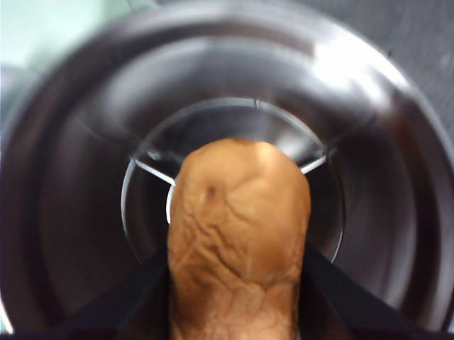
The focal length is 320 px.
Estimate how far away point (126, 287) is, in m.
0.08
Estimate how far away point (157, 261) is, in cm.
9.8
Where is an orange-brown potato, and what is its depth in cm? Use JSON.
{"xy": [240, 210], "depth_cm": 8.9}
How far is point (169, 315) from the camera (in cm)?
9.6
